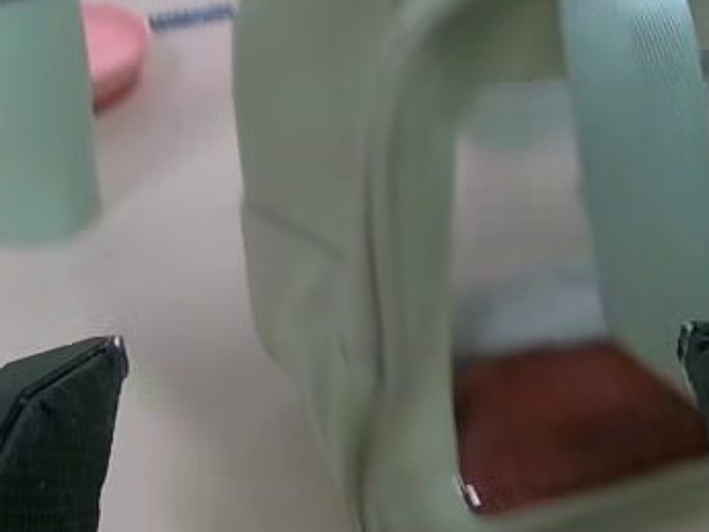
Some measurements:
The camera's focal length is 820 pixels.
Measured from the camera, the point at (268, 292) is 19 centimeters away.
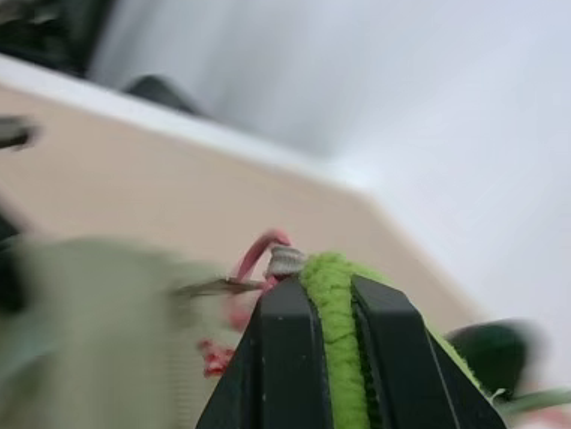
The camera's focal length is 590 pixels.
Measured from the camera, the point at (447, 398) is 7 centimeters away.
